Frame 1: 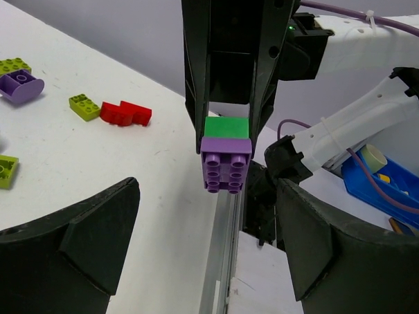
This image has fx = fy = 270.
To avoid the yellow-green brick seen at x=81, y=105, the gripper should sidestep right.
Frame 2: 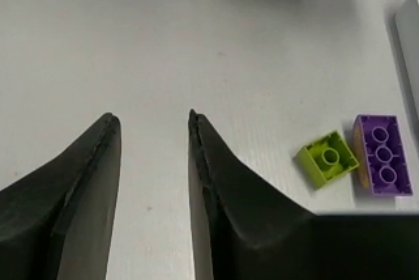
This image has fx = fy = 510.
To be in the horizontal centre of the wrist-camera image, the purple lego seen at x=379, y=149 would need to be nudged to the left.
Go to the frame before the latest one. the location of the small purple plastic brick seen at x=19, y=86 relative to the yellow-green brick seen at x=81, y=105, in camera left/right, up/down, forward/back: 0.067 m left, 0.018 m up and 0.067 m back
